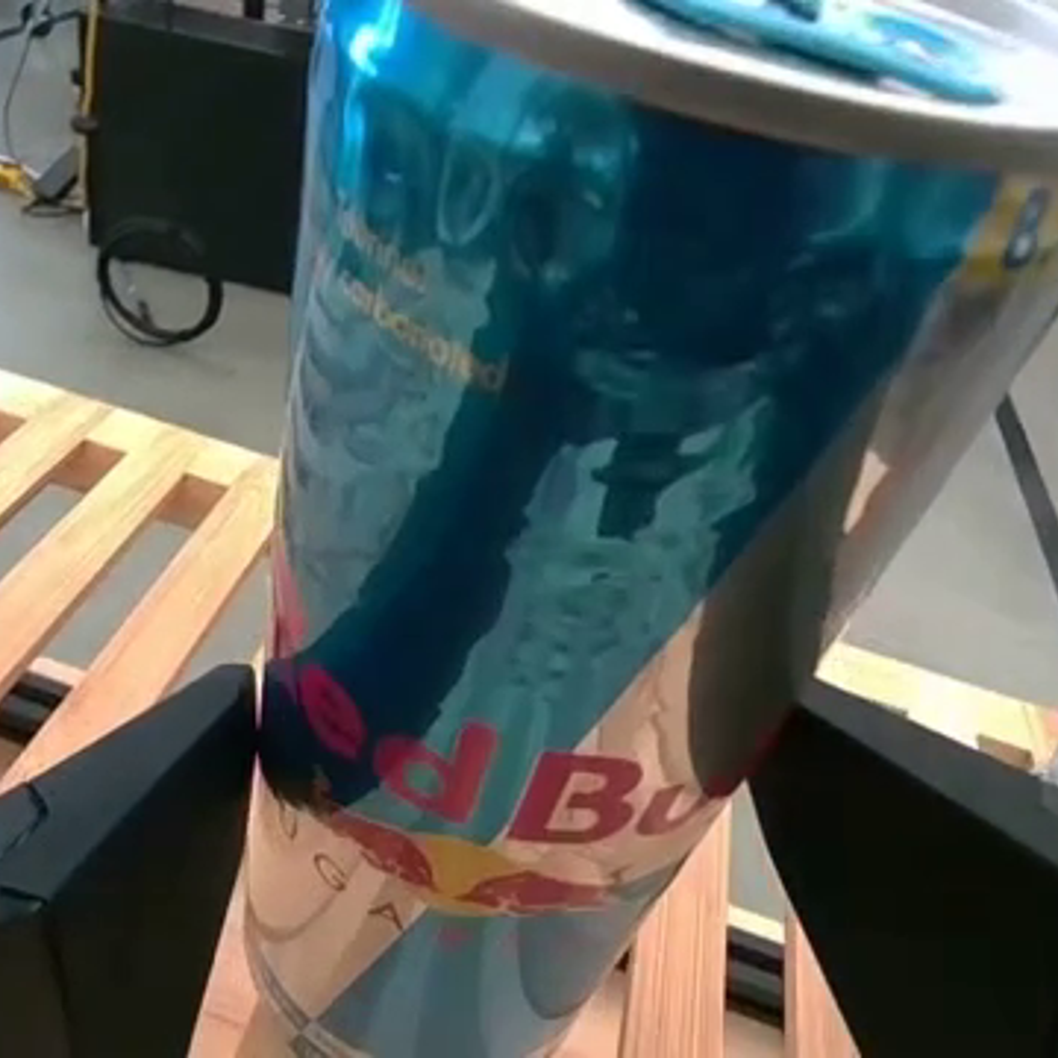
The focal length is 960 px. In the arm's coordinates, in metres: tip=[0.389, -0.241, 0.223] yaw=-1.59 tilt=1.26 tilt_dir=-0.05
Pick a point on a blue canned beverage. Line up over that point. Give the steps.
Blue canned beverage: pixel (703, 224)
Going straight down, the gripper lands at: (438, 963)
Error right in the picture ≈ -0.003 m
Error up in the picture ≈ -0.022 m (measured parallel to the ground, though from here the point appears above the landing spot)
Picture right, in the arm's axes = (cos(yaw), sin(yaw)) = (cos(-1.59), sin(-1.59)) = (-0.019, -1.000)
Picture up, in the arm's axes = (-sin(yaw), cos(yaw)) = (1.000, -0.019)
Move = error right * picture right + error up * picture up = -0.003 * (-0.019, -1.000) + (-0.022) * (1.000, -0.019) = (-0.022, 0.003) m
Target = tip + move = (0.389, -0.241) + (-0.022, 0.003) = (0.367, -0.238) m
Length of the move = sqrt((-0.022)^2 + 0.003^2) = 0.022 m
Lined up to begin with (within 0.02 m)? 0.022 >= 0.02, so no
